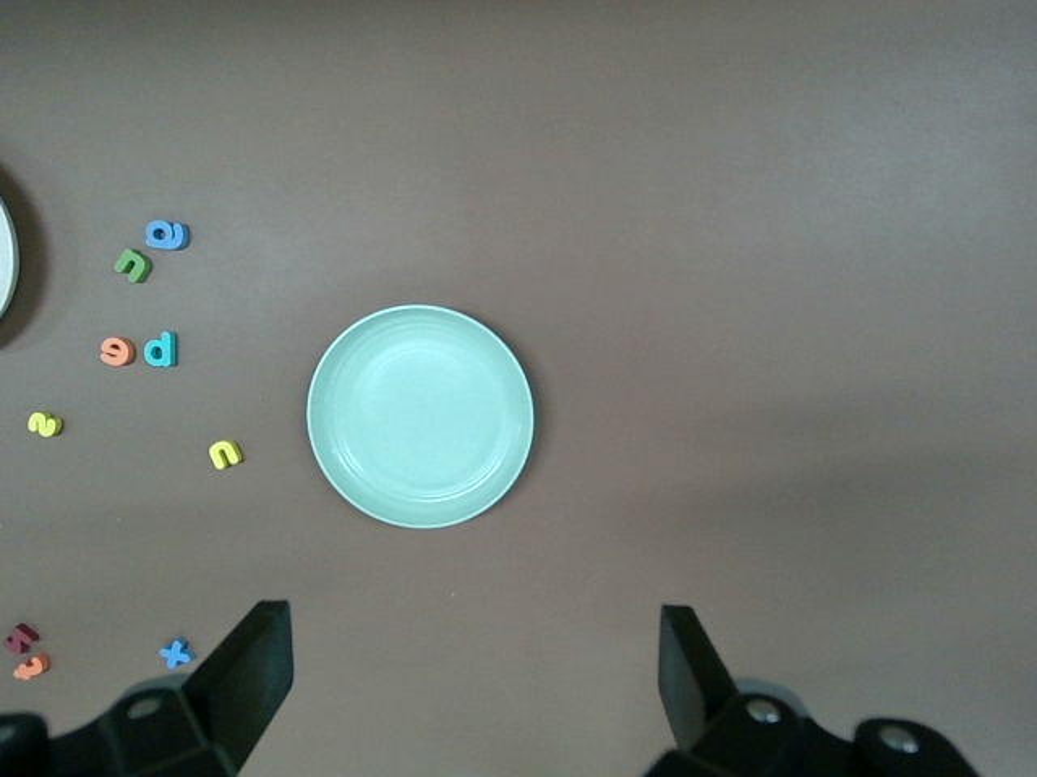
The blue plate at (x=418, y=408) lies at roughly 0.566 m from the camera.
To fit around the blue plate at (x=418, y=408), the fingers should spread 0.198 m.
